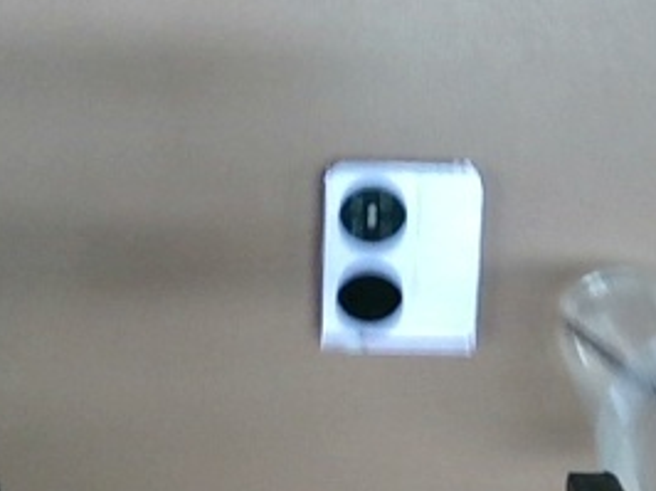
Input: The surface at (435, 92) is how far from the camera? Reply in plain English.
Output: 448 mm from the camera.
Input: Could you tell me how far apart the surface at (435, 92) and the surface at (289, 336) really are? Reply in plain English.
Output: I'd say 139 mm.
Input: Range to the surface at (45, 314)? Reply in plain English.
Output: The camera is 474 mm from the surface at (45, 314).
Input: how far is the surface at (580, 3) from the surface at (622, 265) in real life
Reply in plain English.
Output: Best guess: 129 mm.
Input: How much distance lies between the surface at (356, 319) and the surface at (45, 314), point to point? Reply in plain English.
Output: They're about 152 mm apart.
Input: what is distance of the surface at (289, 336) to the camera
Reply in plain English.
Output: Estimated at 477 mm.
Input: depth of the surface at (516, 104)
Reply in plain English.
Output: Approximately 450 mm.
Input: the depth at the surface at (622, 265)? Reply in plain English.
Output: Approximately 467 mm.
